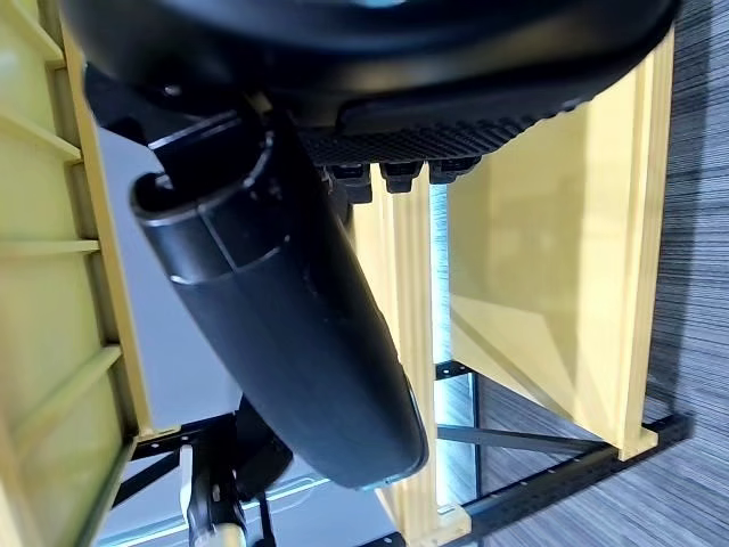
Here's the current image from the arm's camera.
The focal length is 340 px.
Q1. Farther one, pixel (711, 340) or pixel (168, 34)?
A: pixel (711, 340)
B: pixel (168, 34)
A1. A

Q2. Farther one, pixel (475, 362) or pixel (355, 456)?
A: pixel (355, 456)
B: pixel (475, 362)
A2. B

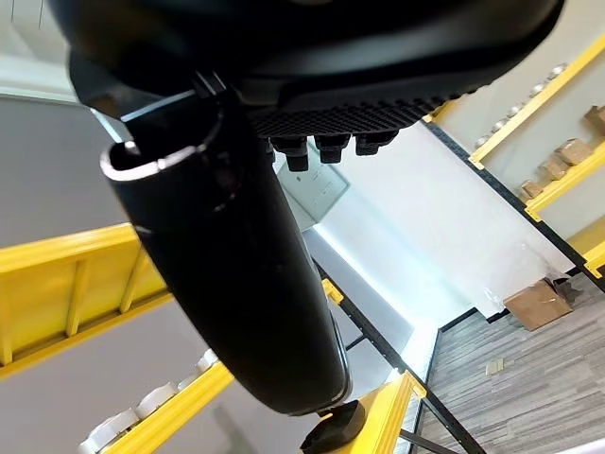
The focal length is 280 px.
Q3. Farther one, pixel (446, 231) or pixel (478, 163)?
A: pixel (446, 231)
B: pixel (478, 163)
A3. A

Q4. Farther one, pixel (592, 386) or pixel (453, 136)?
A: pixel (592, 386)
B: pixel (453, 136)
A4. B

